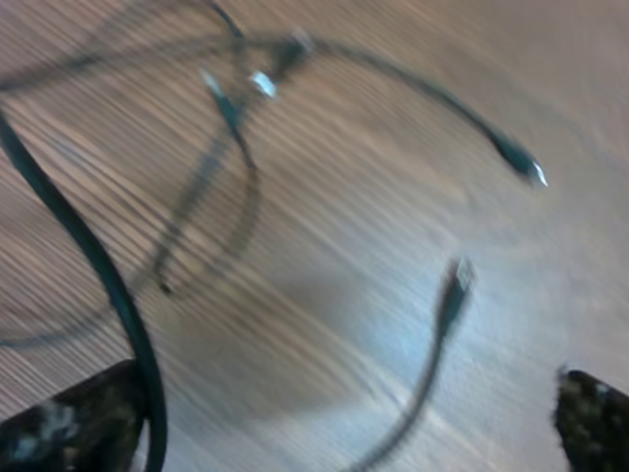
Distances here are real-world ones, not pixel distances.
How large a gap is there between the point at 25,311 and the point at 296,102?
199 mm

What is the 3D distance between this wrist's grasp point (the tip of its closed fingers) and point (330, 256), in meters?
0.170

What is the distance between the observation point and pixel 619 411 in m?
0.069

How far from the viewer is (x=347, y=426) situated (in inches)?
9.88

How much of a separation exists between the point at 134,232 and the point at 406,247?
165 millimetres

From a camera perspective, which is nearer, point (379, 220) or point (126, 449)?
point (126, 449)

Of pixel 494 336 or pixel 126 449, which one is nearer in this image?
pixel 126 449

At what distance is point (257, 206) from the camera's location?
0.267 m

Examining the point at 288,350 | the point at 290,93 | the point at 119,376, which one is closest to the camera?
the point at 119,376

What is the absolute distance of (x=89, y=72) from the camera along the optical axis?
0.274 meters

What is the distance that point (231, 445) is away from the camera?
0.817ft

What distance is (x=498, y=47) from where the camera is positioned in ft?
0.934

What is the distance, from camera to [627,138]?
278 mm

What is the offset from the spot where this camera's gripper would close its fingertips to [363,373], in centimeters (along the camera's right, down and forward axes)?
(2.1, 4.9, 16.0)

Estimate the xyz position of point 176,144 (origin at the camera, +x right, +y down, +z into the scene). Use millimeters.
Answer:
(-84, -56, 270)

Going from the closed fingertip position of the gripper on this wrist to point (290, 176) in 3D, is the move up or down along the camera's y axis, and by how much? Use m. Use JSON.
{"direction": "up", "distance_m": 0.071}

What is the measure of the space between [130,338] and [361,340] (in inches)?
5.26

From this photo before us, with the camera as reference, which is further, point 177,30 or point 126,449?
point 177,30

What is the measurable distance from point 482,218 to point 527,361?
3.76 inches

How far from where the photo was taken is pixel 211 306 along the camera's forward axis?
25.9 centimetres

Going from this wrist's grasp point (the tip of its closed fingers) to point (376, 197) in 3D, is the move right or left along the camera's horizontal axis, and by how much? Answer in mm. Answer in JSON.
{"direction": "right", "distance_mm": 31}

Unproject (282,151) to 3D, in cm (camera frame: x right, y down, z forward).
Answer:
(-1.9, -5.3, 27.1)

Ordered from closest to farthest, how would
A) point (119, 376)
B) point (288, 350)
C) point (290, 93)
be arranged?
point (119, 376), point (288, 350), point (290, 93)

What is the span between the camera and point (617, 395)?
0.235 feet

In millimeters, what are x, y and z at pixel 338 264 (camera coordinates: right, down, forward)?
(16, 17, 263)

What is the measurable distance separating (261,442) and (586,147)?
28.6cm

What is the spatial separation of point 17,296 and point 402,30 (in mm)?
288
